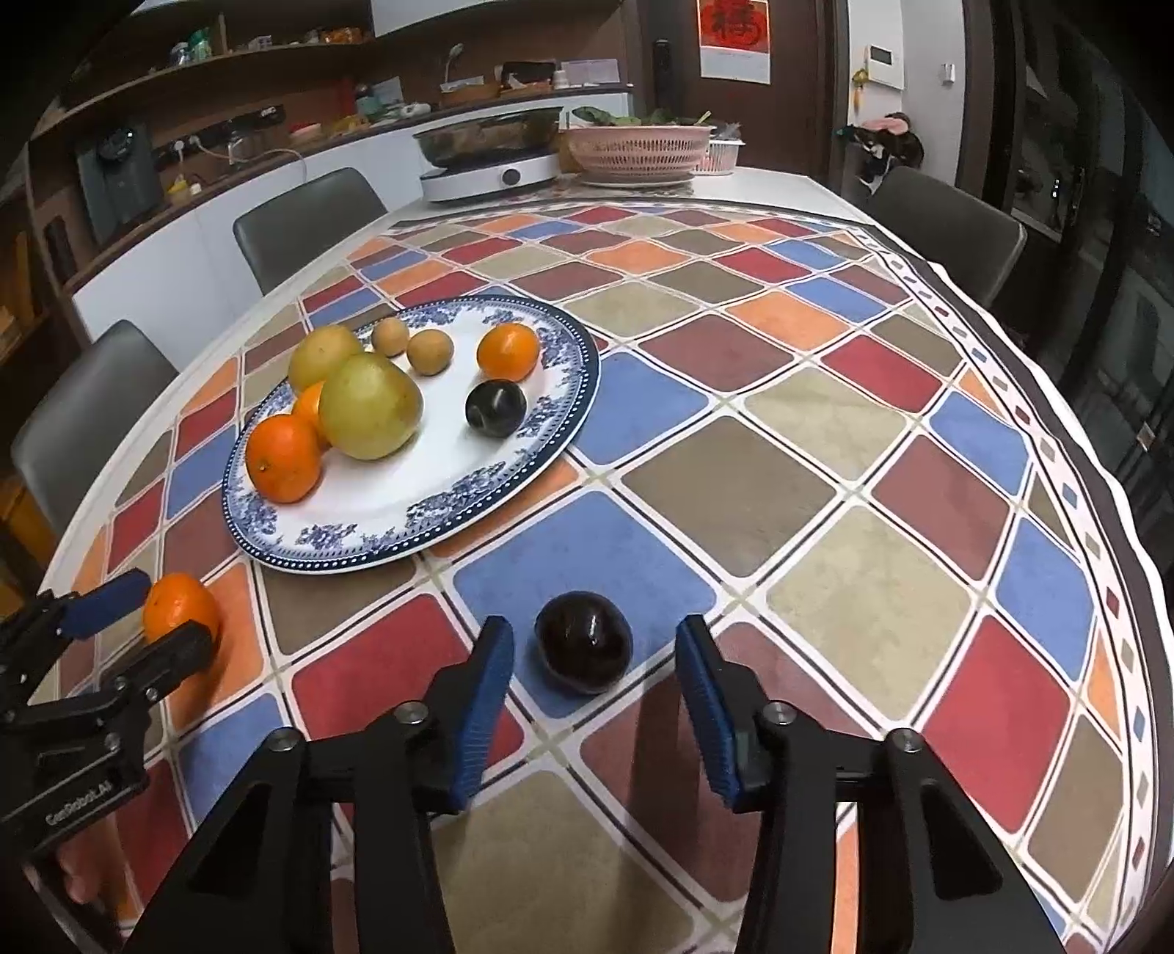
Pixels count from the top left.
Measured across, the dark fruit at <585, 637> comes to 2.9 cm.
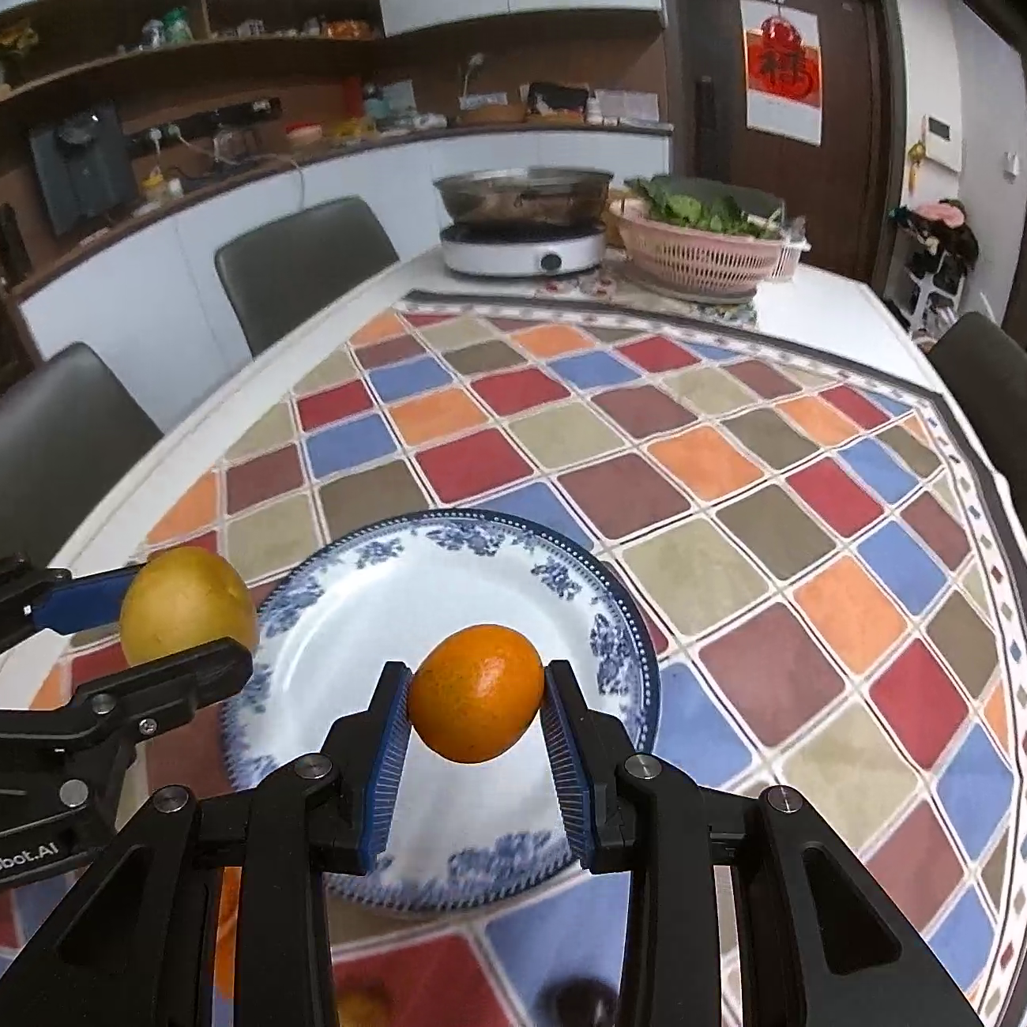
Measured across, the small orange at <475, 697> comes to 3.4 cm.
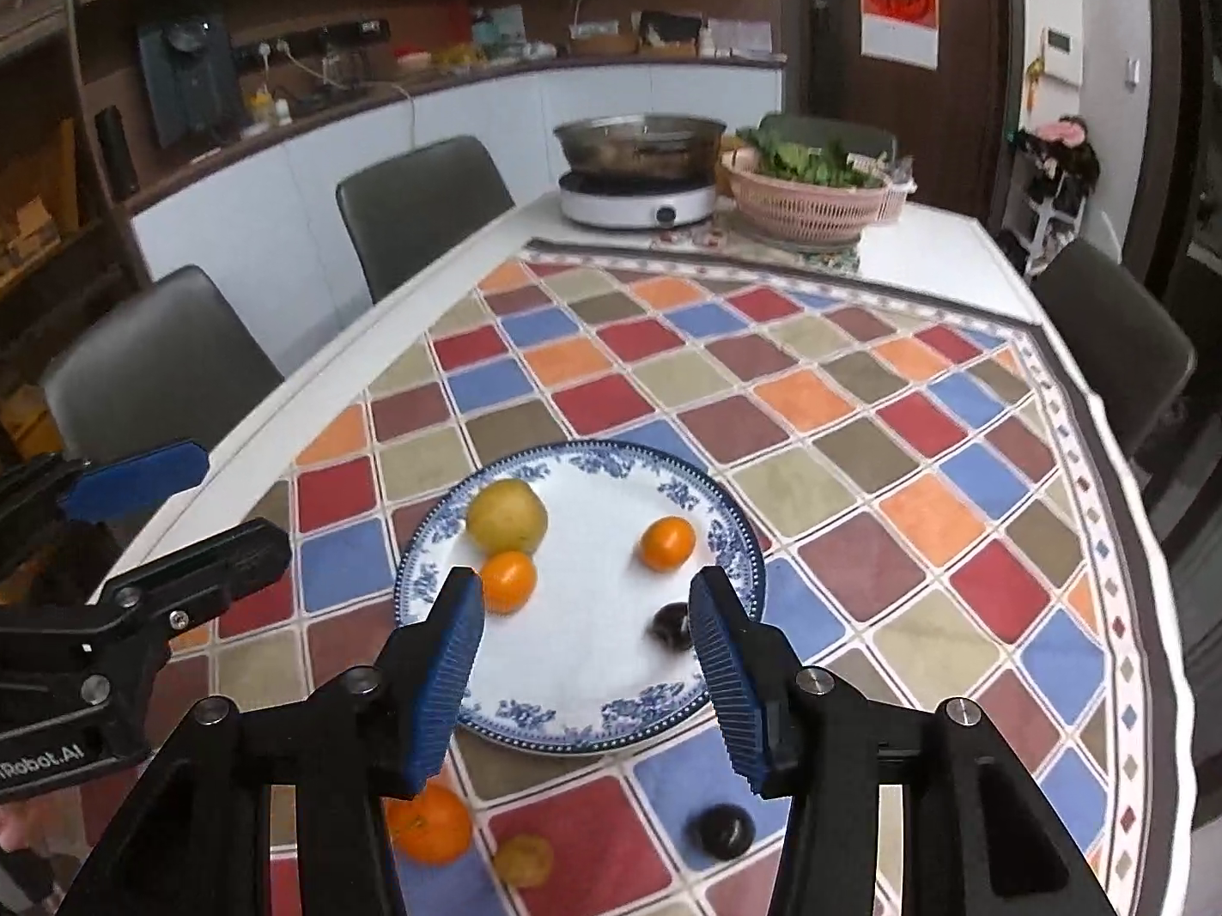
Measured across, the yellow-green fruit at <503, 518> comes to 4.5 cm.
